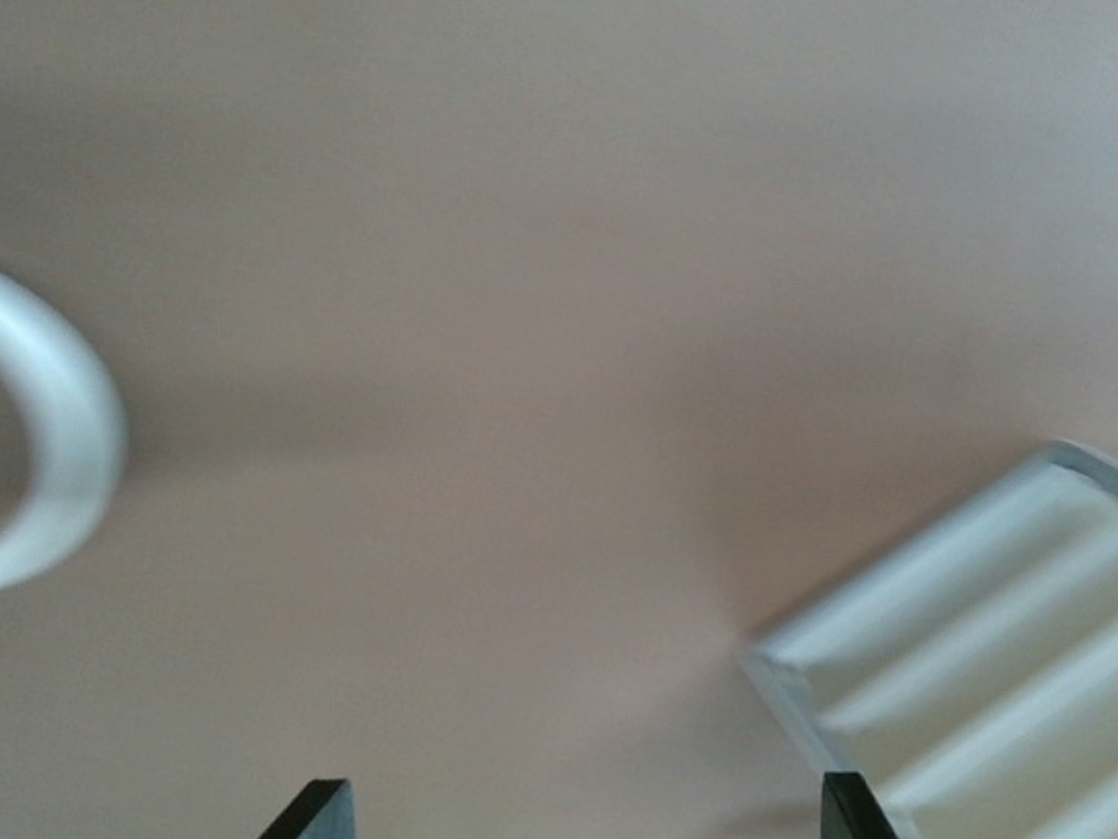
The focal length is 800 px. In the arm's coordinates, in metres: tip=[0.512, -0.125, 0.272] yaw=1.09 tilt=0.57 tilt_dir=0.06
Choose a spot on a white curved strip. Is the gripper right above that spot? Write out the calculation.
White curved strip: at (58, 382)
Spot straight below the gripper: (436, 332)
Error right in the picture ≈ -0.161 m
Error up in the picture ≈ 0.004 m
Picture right, in the arm's axes = (cos(yaw), sin(yaw)) = (cos(1.09), sin(1.09)) = (0.462, 0.887)
Picture up, in the arm's axes = (-sin(yaw), cos(yaw)) = (-0.887, 0.462)
Move = error right × picture right + error up × picture up = -0.161 × (0.462, 0.887) + 0.004 × (-0.887, 0.462) = (-0.078, -0.141) m
Target = tip + move = (0.512, -0.125) + (-0.078, -0.141) = (0.434, -0.266) m
Length of the move = √((-0.078)² + (-0.141)²) = 0.161 m
Lined up (within 0.02 m)? 0.161 ≥ 0.02, so no
